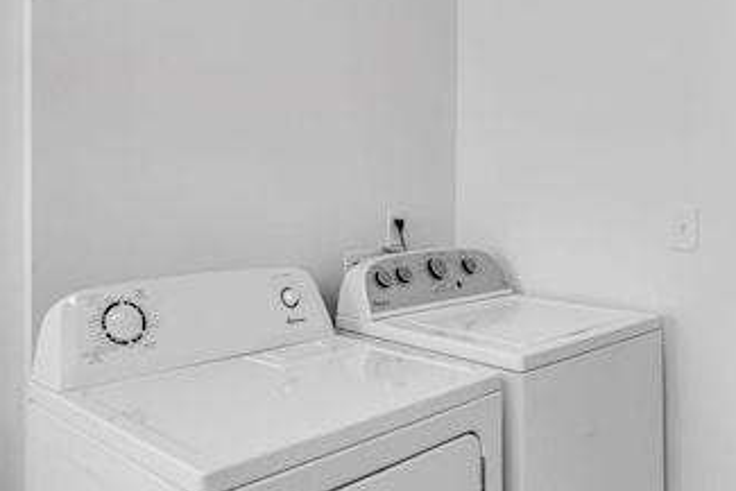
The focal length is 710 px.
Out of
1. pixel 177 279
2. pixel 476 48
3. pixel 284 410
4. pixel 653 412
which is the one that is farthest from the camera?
pixel 476 48

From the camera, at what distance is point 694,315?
195cm

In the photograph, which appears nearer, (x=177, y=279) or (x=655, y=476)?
(x=177, y=279)

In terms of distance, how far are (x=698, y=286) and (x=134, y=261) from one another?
148 cm

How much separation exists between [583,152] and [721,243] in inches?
18.7

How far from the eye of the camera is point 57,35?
155 cm

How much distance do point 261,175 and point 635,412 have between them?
117 cm

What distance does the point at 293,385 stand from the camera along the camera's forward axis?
1475 mm

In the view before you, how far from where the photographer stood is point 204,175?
184 centimetres

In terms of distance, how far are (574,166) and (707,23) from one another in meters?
0.55

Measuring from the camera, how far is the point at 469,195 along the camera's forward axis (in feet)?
8.17

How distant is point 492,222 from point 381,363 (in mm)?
934

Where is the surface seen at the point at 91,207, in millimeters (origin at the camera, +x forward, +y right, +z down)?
(1636, -635, -93)

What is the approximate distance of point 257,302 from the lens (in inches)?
69.2

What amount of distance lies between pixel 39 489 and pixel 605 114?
1.74 metres

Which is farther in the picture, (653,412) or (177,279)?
(653,412)

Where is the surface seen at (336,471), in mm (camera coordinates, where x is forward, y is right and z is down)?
(1217, -52, 370)

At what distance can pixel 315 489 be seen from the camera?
1188 millimetres

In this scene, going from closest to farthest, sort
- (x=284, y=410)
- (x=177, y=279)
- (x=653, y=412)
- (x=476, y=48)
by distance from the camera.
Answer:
(x=284, y=410), (x=177, y=279), (x=653, y=412), (x=476, y=48)

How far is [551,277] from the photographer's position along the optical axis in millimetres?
2256

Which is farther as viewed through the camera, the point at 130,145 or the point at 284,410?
the point at 130,145

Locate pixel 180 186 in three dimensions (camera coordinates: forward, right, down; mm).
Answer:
(1793, -476, -153)

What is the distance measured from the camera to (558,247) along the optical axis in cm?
223
